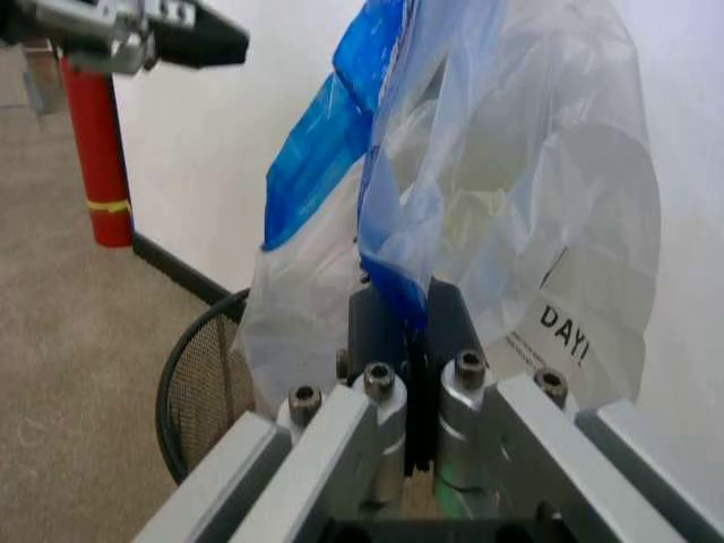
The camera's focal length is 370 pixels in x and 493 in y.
The camera is separated from point (93, 195) by 96 cm.
The camera is separated from point (57, 136) by 160 cm.
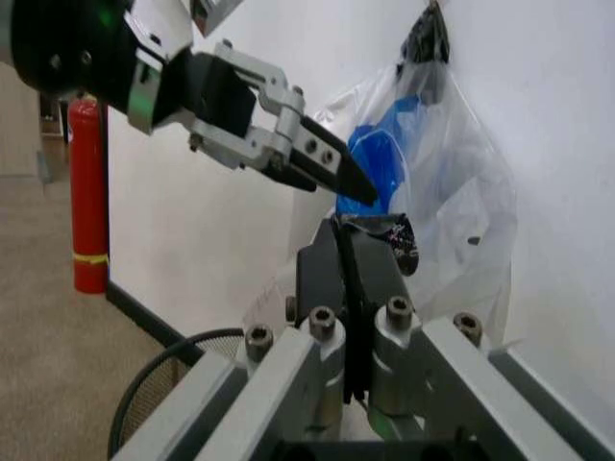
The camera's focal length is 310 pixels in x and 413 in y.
The camera is separated from point (596, 163) by 36 cm.
The camera is separated from point (191, 285) by 76 cm.
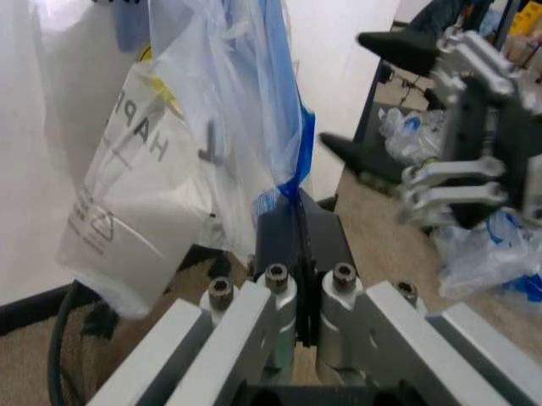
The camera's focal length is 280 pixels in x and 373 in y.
The camera is separated from point (486, 300) by 78 cm.
The camera is separated from point (126, 49) by 36 cm.
